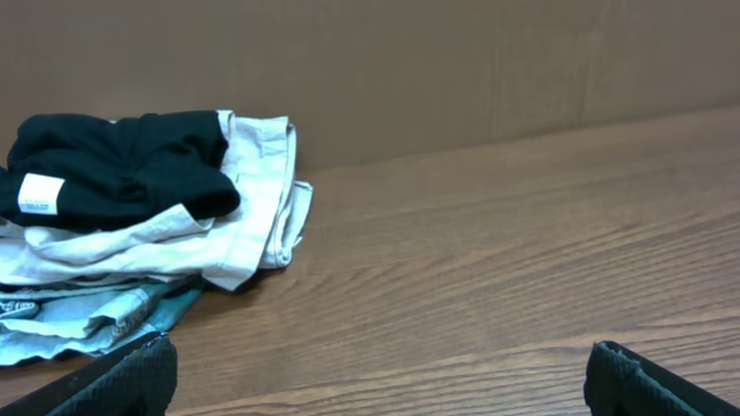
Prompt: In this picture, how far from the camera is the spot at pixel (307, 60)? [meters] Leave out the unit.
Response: 0.544

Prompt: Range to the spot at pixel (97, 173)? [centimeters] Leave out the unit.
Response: 37.3

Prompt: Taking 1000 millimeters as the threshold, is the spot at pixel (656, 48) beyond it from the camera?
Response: No.

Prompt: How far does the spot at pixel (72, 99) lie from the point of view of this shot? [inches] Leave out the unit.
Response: 21.2

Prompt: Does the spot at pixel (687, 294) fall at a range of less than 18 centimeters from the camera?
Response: No.

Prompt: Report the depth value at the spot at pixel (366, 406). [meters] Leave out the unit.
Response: 0.283

